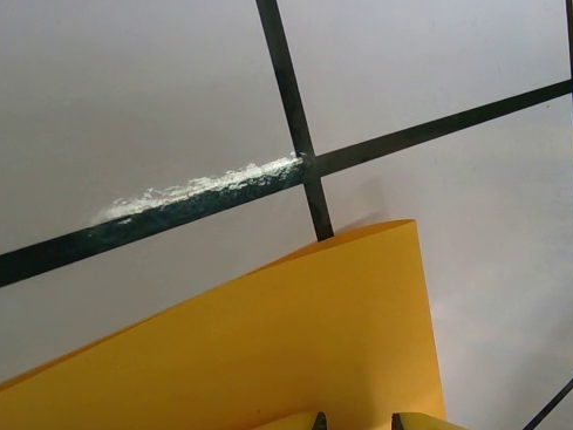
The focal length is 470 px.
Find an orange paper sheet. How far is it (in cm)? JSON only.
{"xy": [323, 330], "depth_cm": 9.0}
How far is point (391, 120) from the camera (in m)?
0.097
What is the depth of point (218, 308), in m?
0.077
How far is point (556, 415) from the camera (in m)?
0.160
